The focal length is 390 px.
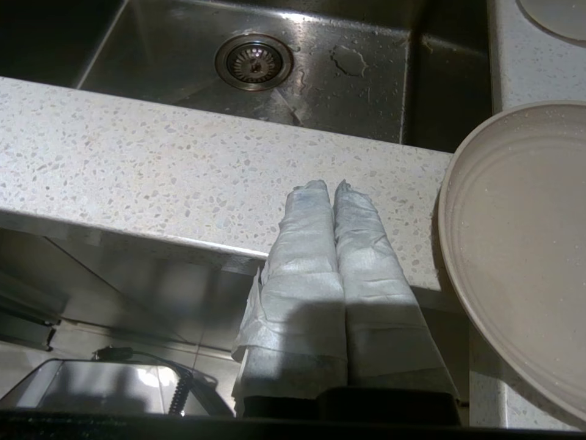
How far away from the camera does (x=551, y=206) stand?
10.21 inches

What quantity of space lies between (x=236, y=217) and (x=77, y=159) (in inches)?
4.80

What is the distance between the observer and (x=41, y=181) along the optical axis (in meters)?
0.26

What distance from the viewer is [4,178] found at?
0.26 metres

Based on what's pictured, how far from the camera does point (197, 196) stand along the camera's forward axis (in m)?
0.26

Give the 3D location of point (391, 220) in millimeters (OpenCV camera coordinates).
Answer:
(63, 0, 252)

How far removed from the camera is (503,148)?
26.7cm

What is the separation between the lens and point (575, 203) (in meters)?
0.26

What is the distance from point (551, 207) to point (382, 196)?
0.11 meters

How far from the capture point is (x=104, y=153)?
273 millimetres

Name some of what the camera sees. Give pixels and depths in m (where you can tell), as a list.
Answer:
- counter (142,159): 0.271 m
- cream plate (564,256)

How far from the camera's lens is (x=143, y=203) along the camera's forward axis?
254mm

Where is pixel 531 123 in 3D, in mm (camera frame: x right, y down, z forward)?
(163, -66, 268)
